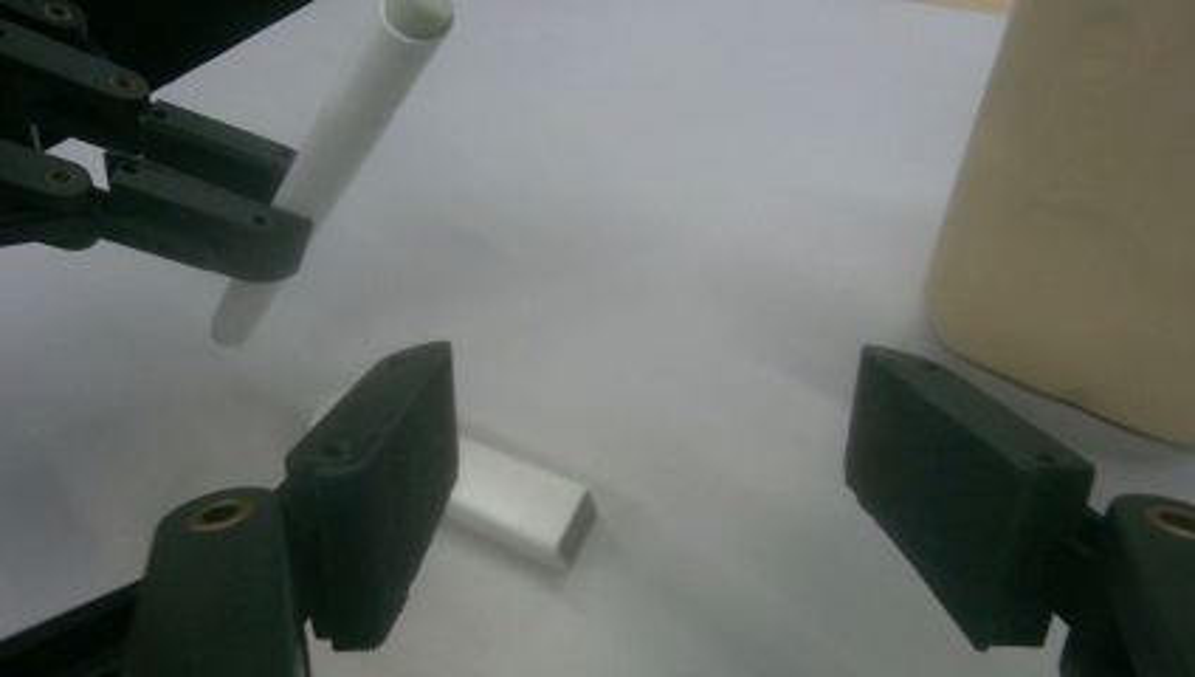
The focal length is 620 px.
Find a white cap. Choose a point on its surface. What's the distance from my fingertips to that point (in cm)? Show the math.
Where the fingertips would meet: at (645, 374), depth ≈ 11.2 cm
White cap: at (514, 509), depth ≈ 16.2 cm
Ahead = object depth - fingertip depth = 16.2 - 11.2 = 5.0 cm
Right of the fingertips ≈ -3.1 cm
Down from the fingertips ≈ 3.8 cm
Straight-line distance = sqrt(ahead^2 + right^2 + down^2) = sqrt(5.0^2 + (-3.1)^2 + 3.8^2) = 7.0 cm
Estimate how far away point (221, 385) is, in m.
0.238
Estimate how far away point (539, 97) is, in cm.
32.8
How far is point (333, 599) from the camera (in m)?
0.065
